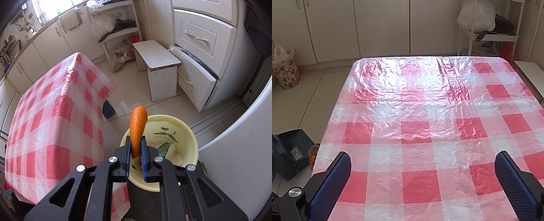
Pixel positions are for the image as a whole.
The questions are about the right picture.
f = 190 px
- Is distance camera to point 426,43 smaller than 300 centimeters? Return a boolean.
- True
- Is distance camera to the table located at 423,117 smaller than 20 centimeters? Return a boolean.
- False
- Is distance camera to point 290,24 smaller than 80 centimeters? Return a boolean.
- False
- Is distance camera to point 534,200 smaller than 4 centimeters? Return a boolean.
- False
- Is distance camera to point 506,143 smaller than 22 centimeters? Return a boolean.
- False
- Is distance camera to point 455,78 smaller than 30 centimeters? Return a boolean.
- False
